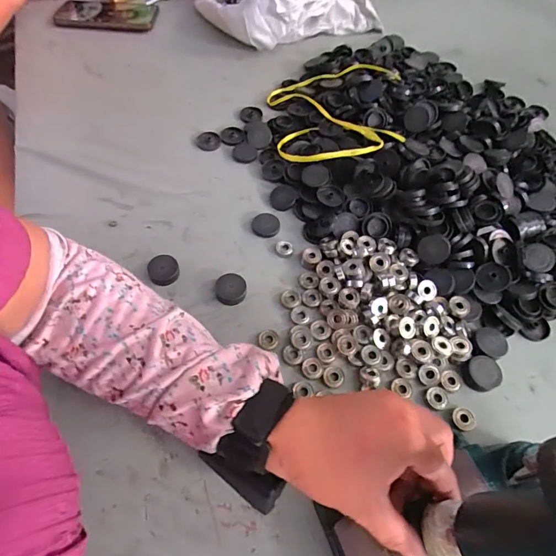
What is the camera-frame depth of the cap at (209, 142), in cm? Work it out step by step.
Edge pixels: (194, 141), (221, 141)
Physical size parallel to the image plane ≈ 3.7 cm
Size in the image = 221 − 194 = 27 px
Focal length ≈ 390 px
Depth = focal length × physical size / size in the image = 390 × 3.7 / 27 = 53.4 cm
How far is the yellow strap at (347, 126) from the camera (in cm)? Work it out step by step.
Edge pixels: (267, 105), (399, 76)
Physical size parallel to the image plane ≈ 18.7 cm
Size in the image = √((399 − 267)² + (105 − 76)²) = 135 px
Depth = focal length × physical size / size in the image = 390 × 18.7 / 135 = 54.0 cm
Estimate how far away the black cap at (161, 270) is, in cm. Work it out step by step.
Edge pixels: (147, 270), (179, 270)
Physical size parallel to the image plane ≈ 3.6 cm
Size in the image = 179 − 147 = 32 px
Depth = focal length × physical size / size in the image = 390 × 3.6 / 32 = 43.9 cm
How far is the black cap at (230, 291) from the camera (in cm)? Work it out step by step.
Edge pixels: (230, 273), (231, 306)
Physical size parallel to the image plane ≈ 3.6 cm
Size in the image = √((231 − 230)² + (306 − 273)²) = 33 px
Depth = focal length × physical size / size in the image = 390 × 3.6 / 33 = 42.5 cm
